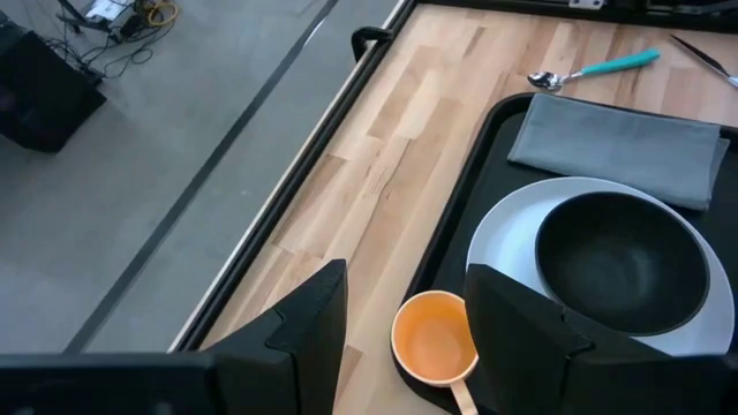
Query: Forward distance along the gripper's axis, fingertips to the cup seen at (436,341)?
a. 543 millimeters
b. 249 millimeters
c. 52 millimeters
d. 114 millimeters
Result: b
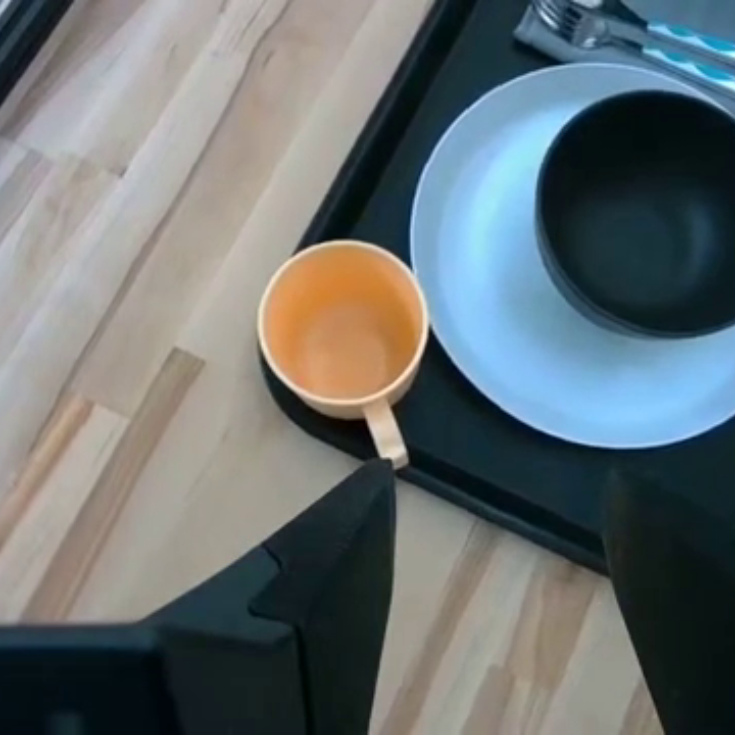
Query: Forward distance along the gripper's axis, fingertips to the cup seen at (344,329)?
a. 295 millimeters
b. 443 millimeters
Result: a
